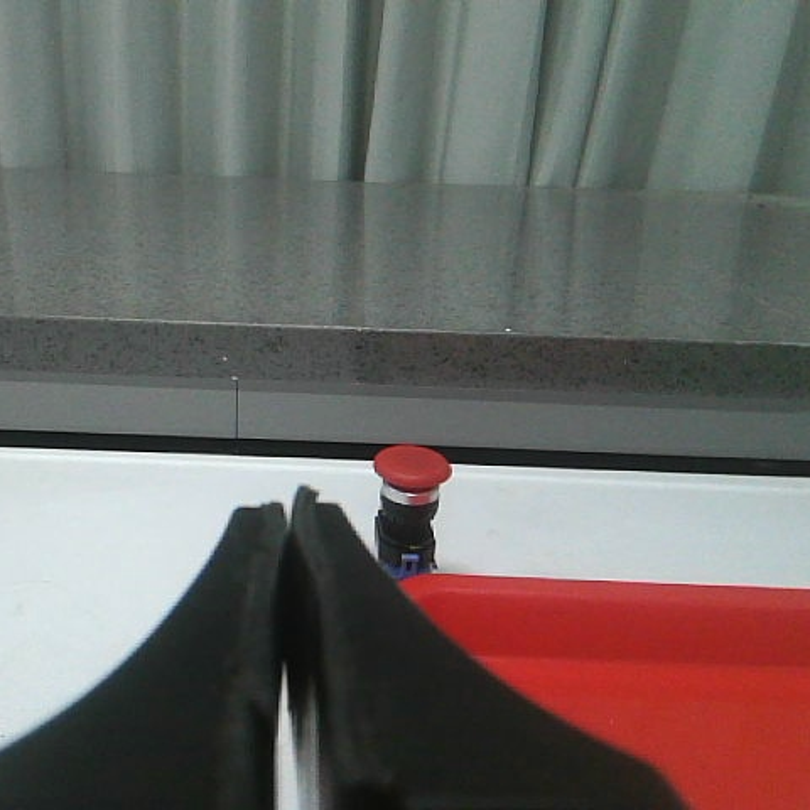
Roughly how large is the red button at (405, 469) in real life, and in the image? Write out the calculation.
True size ≈ 3.7 cm
Opposite edges: (375, 469), (451, 469)
Size in the image = 451 − 375 = 76 px
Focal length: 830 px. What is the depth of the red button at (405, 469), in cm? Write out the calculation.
Distance from the camera = focal length × true size / size in the image = 830 × 3.7 / 76 = 40.4 cm
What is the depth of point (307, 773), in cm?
8.7
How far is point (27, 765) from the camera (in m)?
0.061
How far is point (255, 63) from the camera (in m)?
1.074
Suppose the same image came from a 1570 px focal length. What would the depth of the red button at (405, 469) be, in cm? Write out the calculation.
Distance from the camera = focal length × true size / size in the image = 1570 × 3.7 / 76 = 76.4 cm
